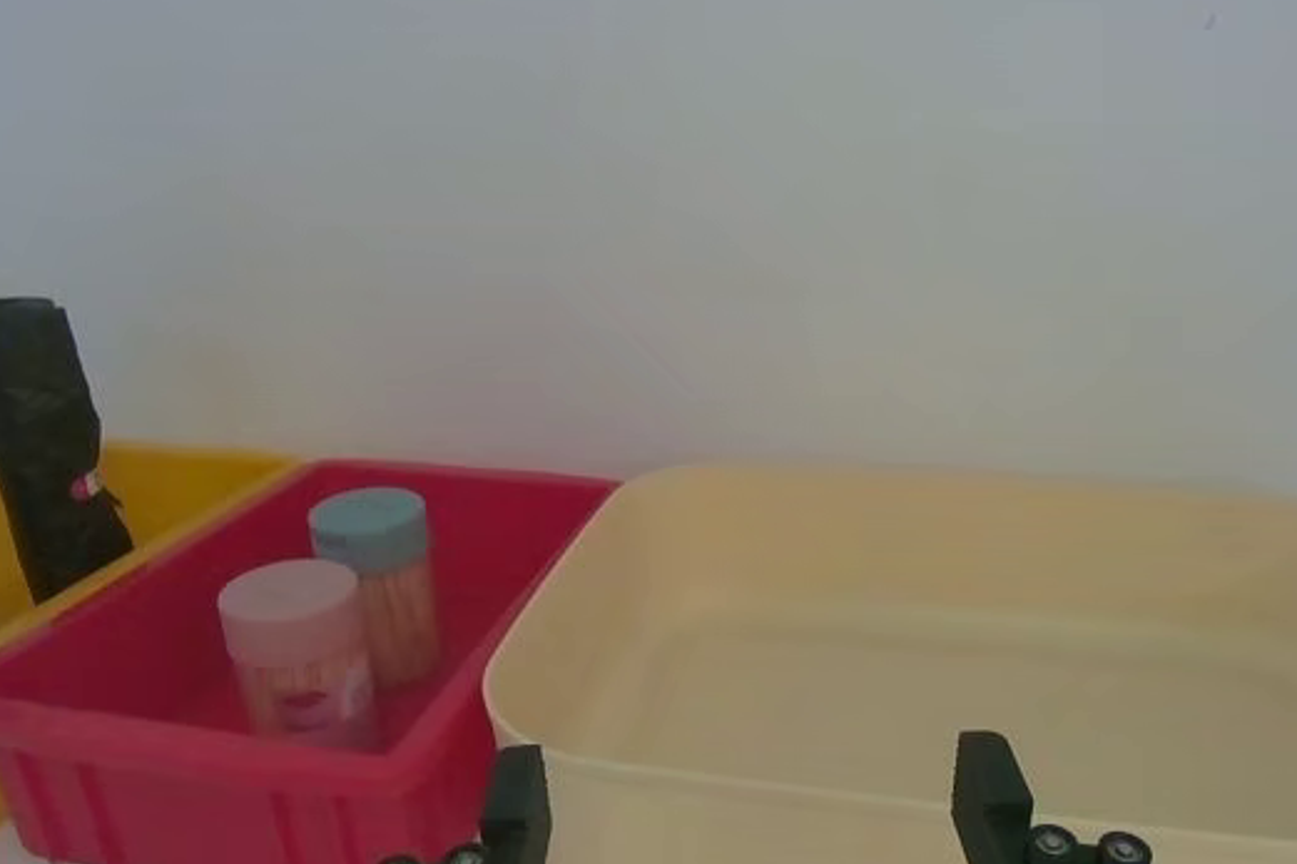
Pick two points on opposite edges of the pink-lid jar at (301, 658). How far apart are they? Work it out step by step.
True size ≈ 4.6 cm
Opposite edges: (237, 668), (367, 649)
Size in pixels = √((367 − 237)² + (668 − 649)²) = 131 px
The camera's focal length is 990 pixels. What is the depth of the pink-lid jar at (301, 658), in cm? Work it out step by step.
Depth = focal length × true size / size in pixels = 990 × 4.6 / 131 = 34.8 cm
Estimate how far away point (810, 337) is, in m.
0.508
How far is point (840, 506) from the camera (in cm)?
49.8
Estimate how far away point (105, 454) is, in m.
0.547
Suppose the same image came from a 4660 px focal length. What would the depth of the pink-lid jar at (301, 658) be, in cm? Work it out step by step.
Depth = focal length × true size / size in pixels = 4660 × 4.6 / 131 = 163.6 cm
